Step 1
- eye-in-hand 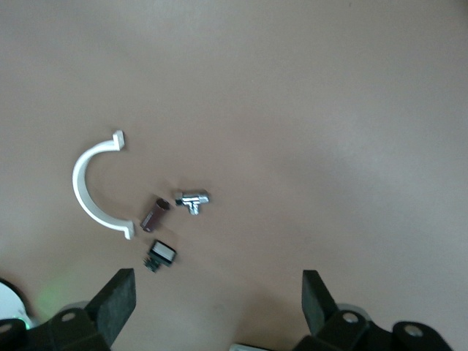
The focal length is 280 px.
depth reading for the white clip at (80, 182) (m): 0.50
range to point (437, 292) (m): 0.58
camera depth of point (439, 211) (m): 0.52
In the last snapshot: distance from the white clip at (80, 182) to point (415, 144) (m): 0.58
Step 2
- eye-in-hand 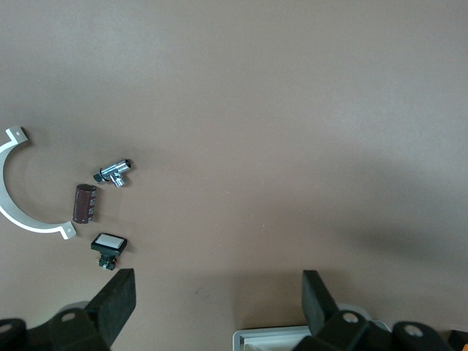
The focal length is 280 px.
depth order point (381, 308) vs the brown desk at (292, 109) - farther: point (381, 308)
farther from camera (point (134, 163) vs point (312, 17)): point (134, 163)
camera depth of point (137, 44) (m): 0.42
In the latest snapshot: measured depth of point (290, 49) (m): 0.41
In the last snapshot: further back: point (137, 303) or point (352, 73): point (137, 303)
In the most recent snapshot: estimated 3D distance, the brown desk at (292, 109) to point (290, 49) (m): 0.09
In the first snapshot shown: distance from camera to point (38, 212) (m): 0.54
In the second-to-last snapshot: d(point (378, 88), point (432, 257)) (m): 0.36
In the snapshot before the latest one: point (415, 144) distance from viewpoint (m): 0.47
